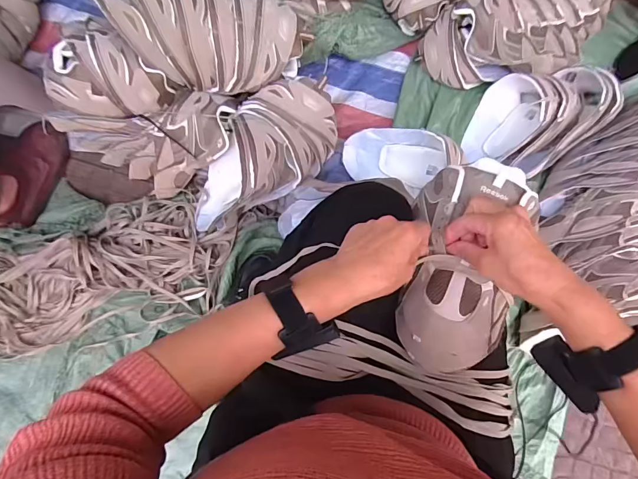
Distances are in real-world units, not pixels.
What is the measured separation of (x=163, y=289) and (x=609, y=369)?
73.5 cm

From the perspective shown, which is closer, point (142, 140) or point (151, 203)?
point (142, 140)

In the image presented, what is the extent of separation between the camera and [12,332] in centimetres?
75.4

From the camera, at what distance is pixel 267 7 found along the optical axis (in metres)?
0.611

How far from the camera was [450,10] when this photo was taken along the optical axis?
704 mm

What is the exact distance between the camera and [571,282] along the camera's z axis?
30.8 centimetres

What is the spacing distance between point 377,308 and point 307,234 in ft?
0.428

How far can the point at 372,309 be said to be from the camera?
42.2 centimetres

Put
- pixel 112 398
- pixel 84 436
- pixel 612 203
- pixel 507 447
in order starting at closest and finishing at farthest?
pixel 84 436 < pixel 112 398 < pixel 507 447 < pixel 612 203

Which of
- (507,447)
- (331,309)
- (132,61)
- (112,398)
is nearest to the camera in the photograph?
(112,398)

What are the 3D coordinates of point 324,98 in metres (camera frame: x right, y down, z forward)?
(0.011, -0.251, 0.677)

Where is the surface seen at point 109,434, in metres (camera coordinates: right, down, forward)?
(-0.131, 0.124, 0.238)

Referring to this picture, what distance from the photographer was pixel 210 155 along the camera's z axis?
716mm

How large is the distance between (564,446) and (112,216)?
3.462ft

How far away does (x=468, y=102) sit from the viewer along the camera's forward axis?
2.600ft

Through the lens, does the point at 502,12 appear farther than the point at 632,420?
Yes

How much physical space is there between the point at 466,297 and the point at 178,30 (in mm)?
565

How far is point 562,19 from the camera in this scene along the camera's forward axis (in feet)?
2.055

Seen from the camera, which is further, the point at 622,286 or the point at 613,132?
the point at 613,132

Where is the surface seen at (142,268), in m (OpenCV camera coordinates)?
(-0.343, 0.058, 0.743)

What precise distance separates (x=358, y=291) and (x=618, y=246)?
1.940ft

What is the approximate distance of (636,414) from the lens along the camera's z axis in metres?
0.265

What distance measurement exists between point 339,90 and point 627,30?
0.654 m
